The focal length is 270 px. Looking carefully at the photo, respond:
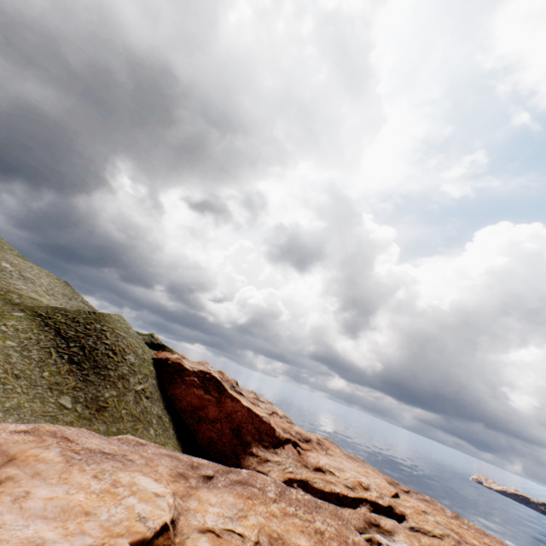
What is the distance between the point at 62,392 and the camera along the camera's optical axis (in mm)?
27344

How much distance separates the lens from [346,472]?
149 ft

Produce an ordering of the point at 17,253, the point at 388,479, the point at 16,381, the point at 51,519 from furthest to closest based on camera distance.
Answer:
the point at 17,253, the point at 388,479, the point at 16,381, the point at 51,519

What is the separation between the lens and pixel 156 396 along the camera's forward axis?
121 feet

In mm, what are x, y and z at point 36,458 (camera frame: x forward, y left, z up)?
(18000, 15609, -12234)

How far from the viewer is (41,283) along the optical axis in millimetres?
58188

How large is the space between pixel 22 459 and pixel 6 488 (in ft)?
7.06

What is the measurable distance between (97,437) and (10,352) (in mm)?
13185

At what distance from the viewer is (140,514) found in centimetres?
1683

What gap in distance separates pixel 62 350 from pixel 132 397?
378 inches

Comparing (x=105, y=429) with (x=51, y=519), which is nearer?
(x=51, y=519)

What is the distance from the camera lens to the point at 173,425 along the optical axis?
3569 centimetres

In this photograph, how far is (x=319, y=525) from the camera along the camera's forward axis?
24.3 m

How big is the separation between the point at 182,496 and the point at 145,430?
11.0 m

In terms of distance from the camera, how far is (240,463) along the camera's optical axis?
36844 millimetres

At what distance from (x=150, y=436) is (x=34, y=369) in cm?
1369

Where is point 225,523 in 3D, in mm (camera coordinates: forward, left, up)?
(21031, 3648, -19290)

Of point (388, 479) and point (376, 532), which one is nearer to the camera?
point (376, 532)

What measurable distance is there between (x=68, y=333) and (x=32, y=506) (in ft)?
77.6

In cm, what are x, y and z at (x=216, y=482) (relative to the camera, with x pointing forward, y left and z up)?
(2528, 525, -1940)

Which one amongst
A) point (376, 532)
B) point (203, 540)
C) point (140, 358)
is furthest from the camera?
point (140, 358)

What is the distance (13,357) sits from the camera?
88.3ft

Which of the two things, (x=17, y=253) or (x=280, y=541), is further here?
(x=17, y=253)
